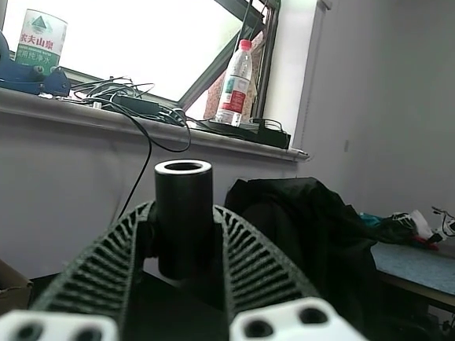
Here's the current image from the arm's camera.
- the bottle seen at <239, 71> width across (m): 0.068
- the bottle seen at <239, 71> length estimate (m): 0.238
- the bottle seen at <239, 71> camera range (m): 0.960
